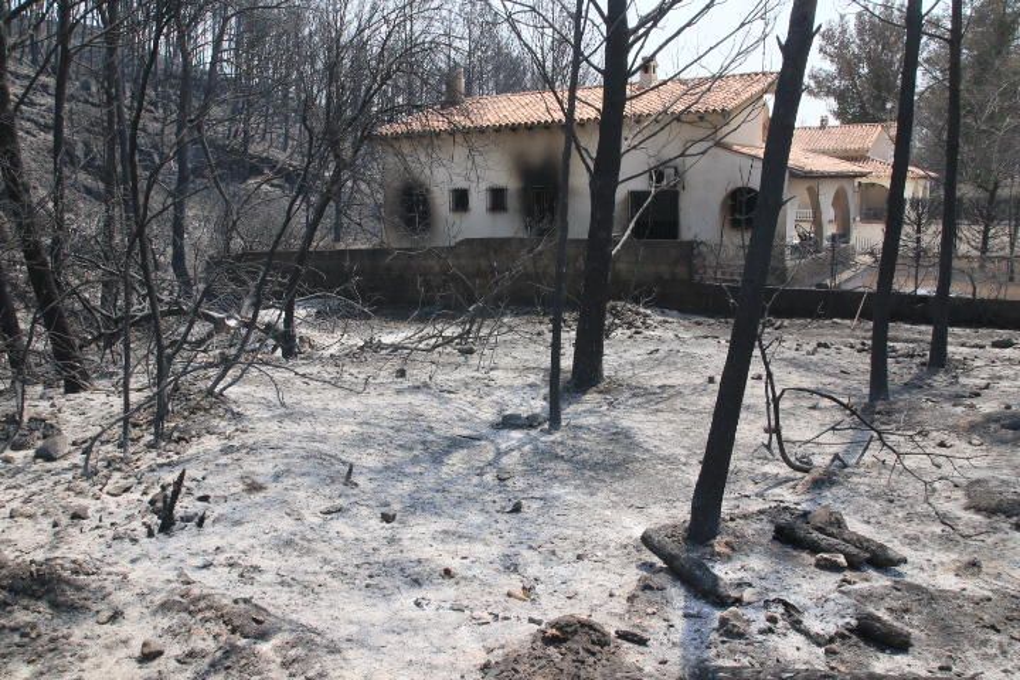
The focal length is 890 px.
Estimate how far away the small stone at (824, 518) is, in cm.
548.8
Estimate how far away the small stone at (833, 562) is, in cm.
499.2
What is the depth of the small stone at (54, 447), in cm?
619.3
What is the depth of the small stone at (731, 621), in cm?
432.0
